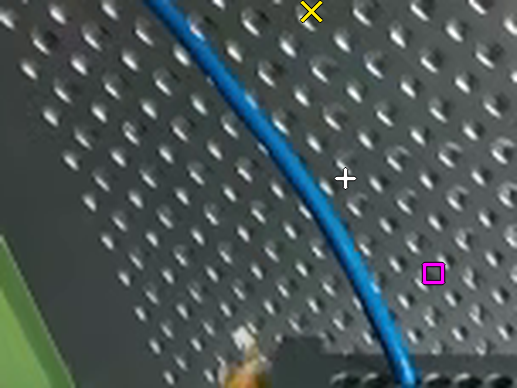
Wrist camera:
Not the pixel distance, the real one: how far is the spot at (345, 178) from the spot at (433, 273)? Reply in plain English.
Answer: ~5.7 centimetres
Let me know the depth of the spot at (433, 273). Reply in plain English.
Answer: The camera is 41.6 centimetres from the spot at (433, 273).
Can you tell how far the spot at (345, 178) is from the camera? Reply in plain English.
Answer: 39.8 centimetres or so.
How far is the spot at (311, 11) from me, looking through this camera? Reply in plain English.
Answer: 36.4 centimetres or so.
